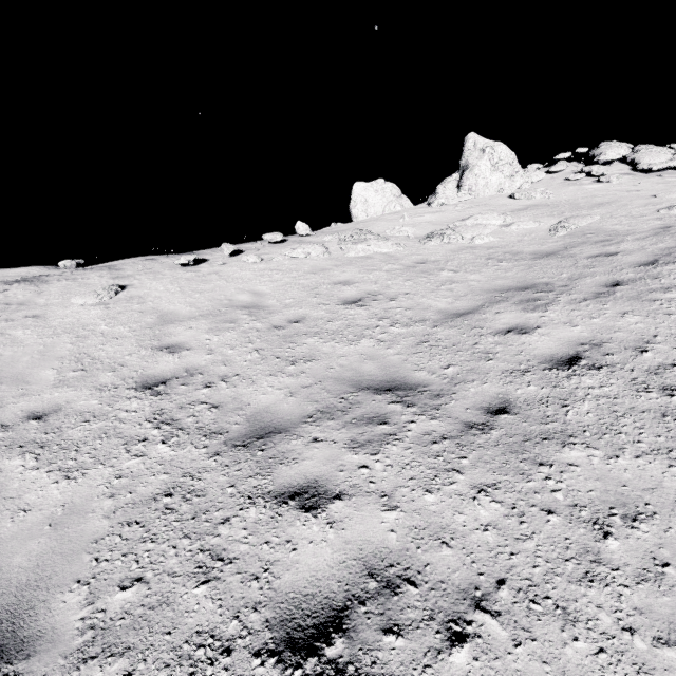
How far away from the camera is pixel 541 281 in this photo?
22.7ft

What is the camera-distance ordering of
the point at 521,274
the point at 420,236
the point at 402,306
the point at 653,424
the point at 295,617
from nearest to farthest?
1. the point at 295,617
2. the point at 653,424
3. the point at 402,306
4. the point at 521,274
5. the point at 420,236

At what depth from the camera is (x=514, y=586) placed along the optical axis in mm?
2172

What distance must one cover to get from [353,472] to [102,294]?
8148mm

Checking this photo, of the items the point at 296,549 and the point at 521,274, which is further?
the point at 521,274

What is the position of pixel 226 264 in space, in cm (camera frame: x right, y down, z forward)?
(-346, -228, 1048)

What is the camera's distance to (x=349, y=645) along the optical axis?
6.62 feet

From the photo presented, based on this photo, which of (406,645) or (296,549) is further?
(296,549)

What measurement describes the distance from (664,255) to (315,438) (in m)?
7.89

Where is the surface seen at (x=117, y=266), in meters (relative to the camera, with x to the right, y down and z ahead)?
(-7.22, -2.34, 11.08)

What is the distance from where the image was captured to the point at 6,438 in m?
4.13

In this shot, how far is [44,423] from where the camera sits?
14.4ft

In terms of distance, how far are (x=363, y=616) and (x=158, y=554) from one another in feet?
5.71

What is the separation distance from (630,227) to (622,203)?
2.16m

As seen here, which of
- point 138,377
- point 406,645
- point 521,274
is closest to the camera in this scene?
point 406,645

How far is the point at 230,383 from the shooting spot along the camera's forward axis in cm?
506

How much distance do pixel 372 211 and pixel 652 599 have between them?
1925 cm

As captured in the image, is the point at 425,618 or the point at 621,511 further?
the point at 621,511

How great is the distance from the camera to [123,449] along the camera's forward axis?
13.1 ft

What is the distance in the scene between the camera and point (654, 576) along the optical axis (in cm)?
211

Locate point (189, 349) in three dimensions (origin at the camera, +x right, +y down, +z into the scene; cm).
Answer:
(-264, 20, 602)

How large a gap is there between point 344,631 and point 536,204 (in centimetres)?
1378

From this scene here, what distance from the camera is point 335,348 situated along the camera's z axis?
230 inches
